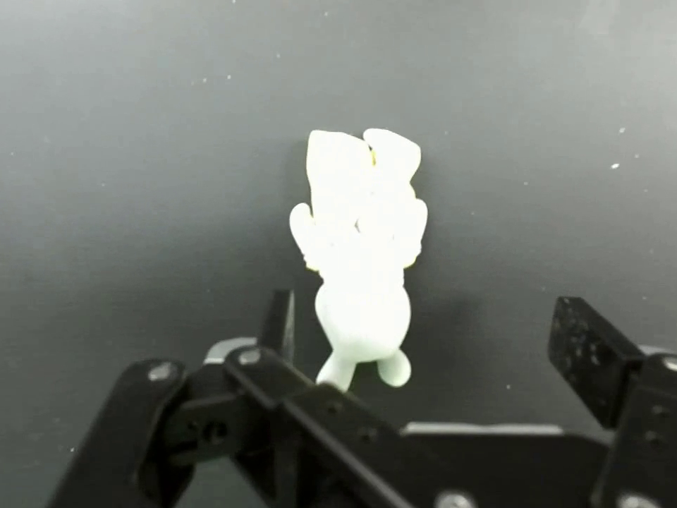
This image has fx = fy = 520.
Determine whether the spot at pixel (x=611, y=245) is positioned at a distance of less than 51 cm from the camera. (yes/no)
Yes

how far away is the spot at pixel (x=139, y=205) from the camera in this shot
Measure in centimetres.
It's roughly 19.5 cm from the lens.

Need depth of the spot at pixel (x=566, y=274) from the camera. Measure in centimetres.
The depth is 20.8 cm.

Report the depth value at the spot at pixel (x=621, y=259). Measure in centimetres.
It's 20.8 cm away.

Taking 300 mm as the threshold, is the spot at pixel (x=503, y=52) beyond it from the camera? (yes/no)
No

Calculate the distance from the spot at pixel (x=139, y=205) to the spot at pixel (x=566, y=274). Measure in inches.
I'd say 6.6 in.

